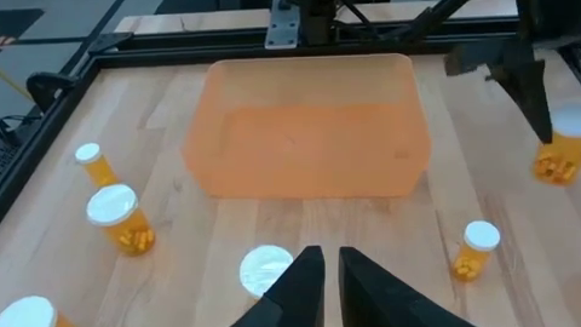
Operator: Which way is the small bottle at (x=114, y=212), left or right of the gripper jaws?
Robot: left
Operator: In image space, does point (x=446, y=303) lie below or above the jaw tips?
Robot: below
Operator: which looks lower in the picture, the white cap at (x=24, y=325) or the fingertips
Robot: the white cap at (x=24, y=325)
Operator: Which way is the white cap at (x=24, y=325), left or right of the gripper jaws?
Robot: left
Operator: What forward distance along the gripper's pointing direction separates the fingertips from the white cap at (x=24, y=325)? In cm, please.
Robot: 14cm
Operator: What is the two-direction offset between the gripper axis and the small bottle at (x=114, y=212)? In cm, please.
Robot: 18cm left / 8cm down
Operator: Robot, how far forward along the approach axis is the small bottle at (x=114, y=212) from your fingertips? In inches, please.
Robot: 9in
